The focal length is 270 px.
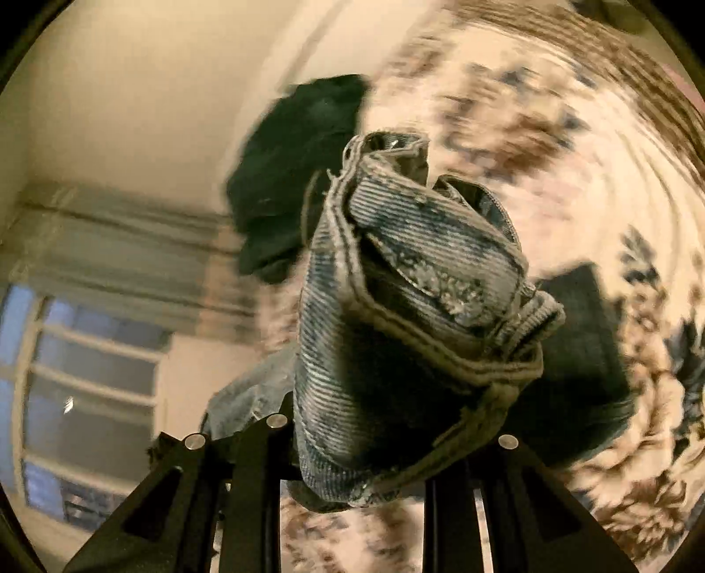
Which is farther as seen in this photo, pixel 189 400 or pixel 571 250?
pixel 189 400

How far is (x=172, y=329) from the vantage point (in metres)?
1.222

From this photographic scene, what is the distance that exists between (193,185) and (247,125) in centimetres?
53.0

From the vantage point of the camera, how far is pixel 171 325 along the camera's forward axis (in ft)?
4.020

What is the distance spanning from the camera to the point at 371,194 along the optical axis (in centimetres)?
6.0

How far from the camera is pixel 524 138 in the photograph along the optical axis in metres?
0.269

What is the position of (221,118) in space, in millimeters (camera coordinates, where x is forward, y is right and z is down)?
(1030, -639, -902)

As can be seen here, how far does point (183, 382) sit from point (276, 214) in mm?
1065

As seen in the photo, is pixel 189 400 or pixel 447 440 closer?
pixel 447 440

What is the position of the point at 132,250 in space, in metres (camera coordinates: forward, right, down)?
(1.264, -1.337, -0.297)

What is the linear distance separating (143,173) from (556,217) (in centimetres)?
186.6

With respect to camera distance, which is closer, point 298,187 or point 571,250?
point 571,250

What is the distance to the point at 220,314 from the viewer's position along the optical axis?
4.712 feet

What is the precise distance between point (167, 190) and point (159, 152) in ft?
0.932

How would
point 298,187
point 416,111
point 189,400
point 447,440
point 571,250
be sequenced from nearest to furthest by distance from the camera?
1. point 447,440
2. point 571,250
3. point 416,111
4. point 298,187
5. point 189,400

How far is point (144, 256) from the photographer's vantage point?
4.267 ft

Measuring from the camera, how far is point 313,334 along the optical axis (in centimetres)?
6.0

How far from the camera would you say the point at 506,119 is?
29.7cm

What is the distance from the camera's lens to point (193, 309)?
1.358 meters

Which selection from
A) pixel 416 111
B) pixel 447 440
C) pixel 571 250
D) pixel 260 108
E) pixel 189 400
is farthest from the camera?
pixel 189 400

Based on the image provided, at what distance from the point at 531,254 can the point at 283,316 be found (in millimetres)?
793

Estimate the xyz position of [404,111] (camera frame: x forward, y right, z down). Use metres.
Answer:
(0.549, 0.141, -0.466)

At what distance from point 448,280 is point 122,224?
2.000 m
